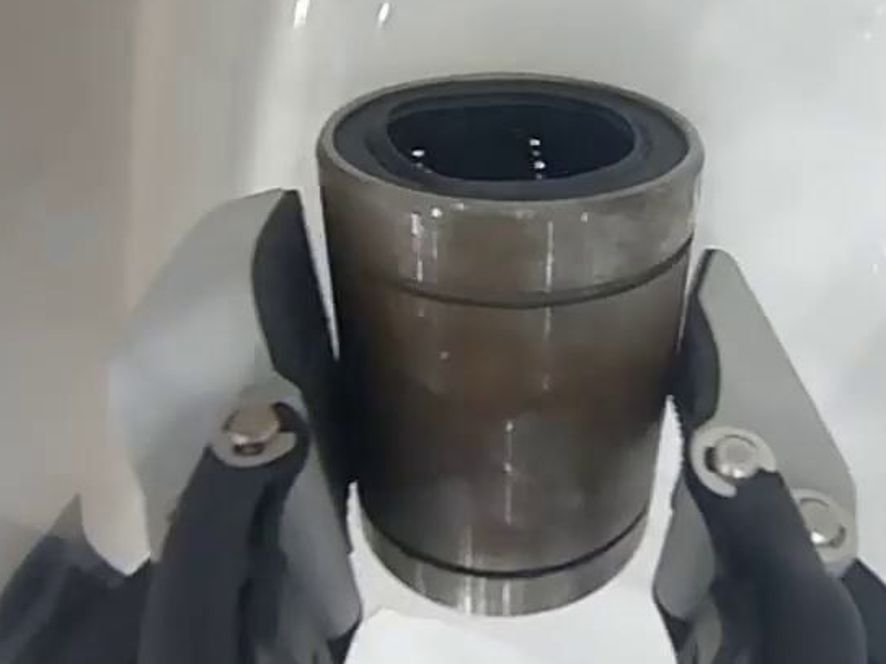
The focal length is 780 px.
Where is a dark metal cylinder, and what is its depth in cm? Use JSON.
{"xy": [509, 230], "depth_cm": 8.9}
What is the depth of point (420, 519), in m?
0.109
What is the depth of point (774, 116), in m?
0.124
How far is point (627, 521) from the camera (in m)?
0.116
